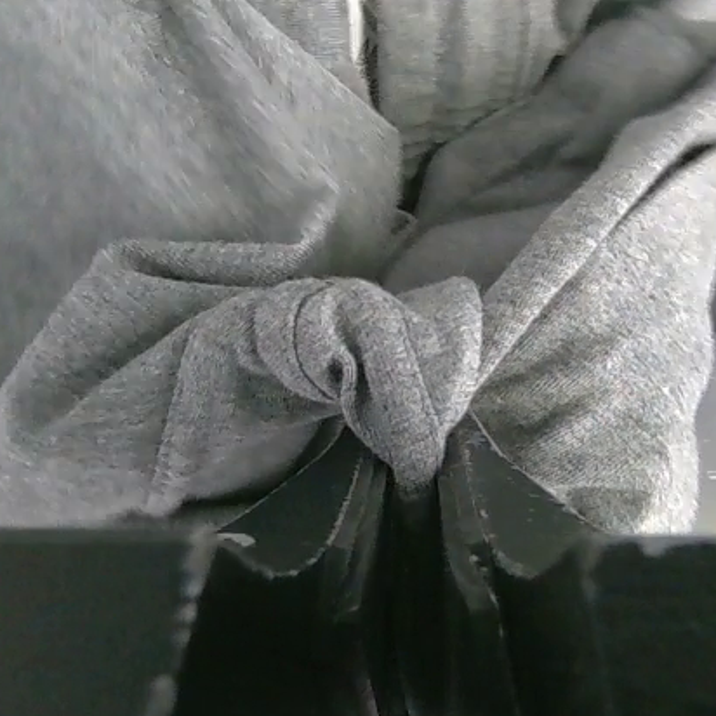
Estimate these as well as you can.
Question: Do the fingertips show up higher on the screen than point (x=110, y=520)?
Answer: Yes

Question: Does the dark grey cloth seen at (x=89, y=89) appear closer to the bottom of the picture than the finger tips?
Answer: No

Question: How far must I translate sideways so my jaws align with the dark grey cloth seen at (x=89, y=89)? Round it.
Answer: Left: 0.07m

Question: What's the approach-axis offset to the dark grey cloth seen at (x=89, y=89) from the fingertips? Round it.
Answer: 0.05m

